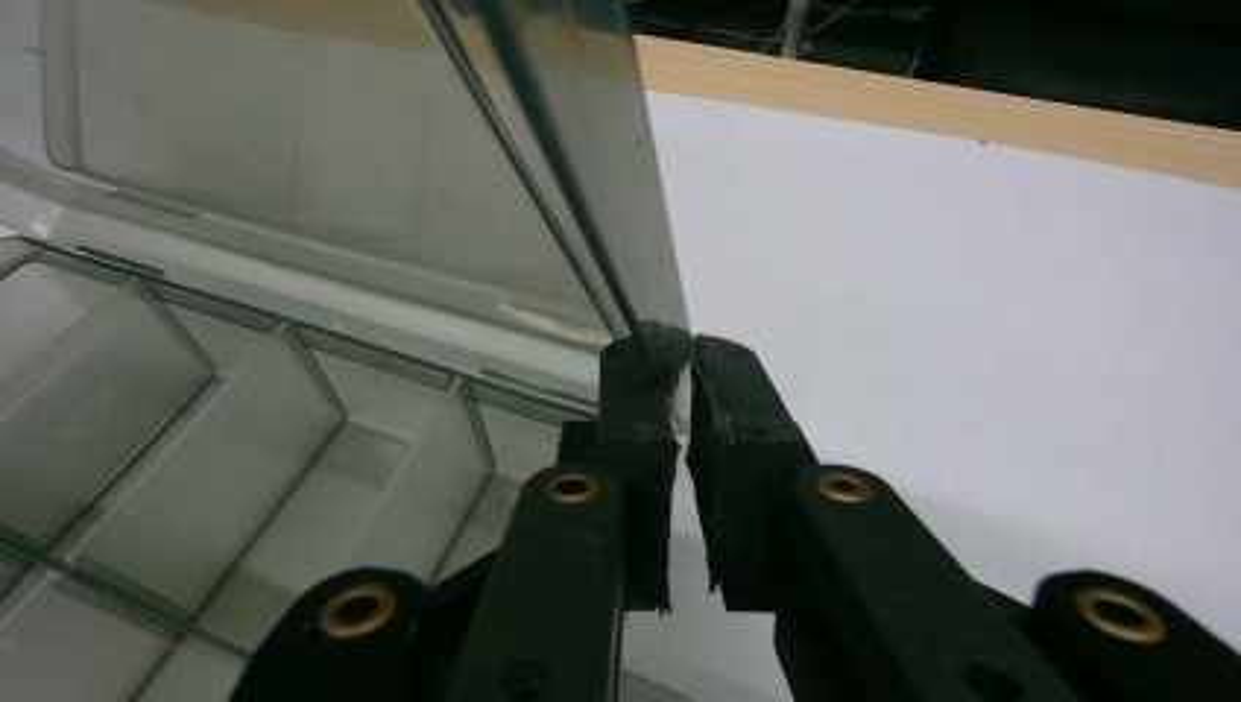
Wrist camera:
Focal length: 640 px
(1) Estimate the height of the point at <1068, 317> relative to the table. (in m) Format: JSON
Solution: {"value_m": 0.000}
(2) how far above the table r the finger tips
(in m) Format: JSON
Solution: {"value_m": 0.064}
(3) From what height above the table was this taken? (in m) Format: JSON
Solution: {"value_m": 0.156}
